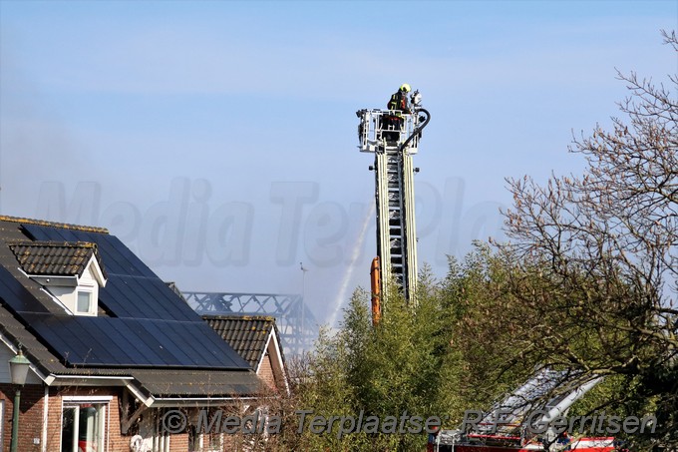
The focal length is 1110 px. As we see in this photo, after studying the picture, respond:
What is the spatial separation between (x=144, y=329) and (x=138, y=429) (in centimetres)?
314

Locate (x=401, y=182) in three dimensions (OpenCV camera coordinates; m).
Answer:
(2.80, -1.97, 49.91)

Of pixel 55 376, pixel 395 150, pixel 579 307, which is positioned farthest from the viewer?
pixel 395 150

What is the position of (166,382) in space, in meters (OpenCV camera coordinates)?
(-4.45, 4.03, 28.58)

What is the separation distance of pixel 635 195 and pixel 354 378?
16.6m

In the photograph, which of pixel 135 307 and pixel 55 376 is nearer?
pixel 55 376

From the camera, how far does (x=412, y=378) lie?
3478 cm

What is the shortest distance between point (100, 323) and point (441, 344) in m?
11.9

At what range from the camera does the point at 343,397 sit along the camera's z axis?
32.6 metres

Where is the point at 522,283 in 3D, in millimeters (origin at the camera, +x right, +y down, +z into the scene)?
(3400, 1069, 20516)

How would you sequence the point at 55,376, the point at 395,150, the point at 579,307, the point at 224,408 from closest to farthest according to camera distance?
1. the point at 579,307
2. the point at 55,376
3. the point at 224,408
4. the point at 395,150

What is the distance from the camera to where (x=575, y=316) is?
64.6ft

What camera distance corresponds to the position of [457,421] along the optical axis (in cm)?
2869

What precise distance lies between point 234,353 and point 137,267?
4571 mm

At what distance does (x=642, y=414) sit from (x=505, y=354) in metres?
2.77

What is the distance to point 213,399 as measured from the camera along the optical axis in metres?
29.8

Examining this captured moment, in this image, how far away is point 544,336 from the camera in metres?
20.0

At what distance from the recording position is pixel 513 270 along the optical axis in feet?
71.4

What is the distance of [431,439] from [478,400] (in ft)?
4.29

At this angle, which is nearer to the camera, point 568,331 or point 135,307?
point 568,331

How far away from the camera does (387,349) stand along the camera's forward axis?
115 feet

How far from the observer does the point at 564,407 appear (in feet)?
71.1

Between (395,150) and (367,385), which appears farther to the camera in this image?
(395,150)
